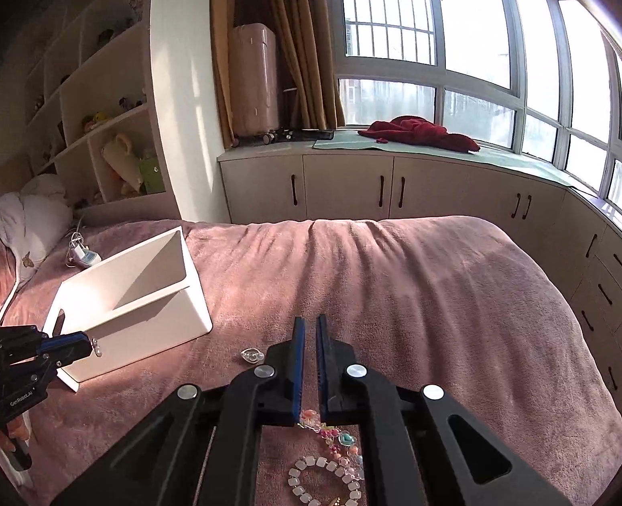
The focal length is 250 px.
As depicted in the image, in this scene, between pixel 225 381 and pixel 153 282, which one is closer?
pixel 225 381

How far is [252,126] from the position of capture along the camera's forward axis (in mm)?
1022

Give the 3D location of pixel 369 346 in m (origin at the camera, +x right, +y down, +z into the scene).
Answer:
(0.068, 0.108, 0.267)

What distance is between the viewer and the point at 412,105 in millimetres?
1248

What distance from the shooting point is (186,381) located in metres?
0.246

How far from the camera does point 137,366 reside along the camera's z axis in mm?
258

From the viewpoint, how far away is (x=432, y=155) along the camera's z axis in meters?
0.832

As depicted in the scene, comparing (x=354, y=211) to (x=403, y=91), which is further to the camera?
(x=403, y=91)

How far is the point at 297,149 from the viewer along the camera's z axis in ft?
3.009

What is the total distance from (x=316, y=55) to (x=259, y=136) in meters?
0.528

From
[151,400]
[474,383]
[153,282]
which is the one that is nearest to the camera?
[474,383]

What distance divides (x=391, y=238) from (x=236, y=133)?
932 millimetres

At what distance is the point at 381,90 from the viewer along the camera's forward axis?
1.220 m

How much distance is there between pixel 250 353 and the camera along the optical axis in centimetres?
28.3

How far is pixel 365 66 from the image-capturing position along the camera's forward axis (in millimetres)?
1106

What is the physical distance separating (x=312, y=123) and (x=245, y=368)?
119.4 centimetres

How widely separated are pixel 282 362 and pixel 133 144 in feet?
3.015

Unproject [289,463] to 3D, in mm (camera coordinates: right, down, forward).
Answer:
(-20, 198, 169)

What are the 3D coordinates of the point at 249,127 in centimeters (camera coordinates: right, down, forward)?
(-28.8, -58.8, 102.2)

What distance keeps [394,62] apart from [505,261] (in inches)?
53.33

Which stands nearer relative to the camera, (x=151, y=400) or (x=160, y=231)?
(x=151, y=400)

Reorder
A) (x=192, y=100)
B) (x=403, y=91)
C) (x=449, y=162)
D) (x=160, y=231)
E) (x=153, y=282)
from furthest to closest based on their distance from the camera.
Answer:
(x=403, y=91) → (x=449, y=162) → (x=192, y=100) → (x=160, y=231) → (x=153, y=282)

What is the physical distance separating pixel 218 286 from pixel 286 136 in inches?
35.73
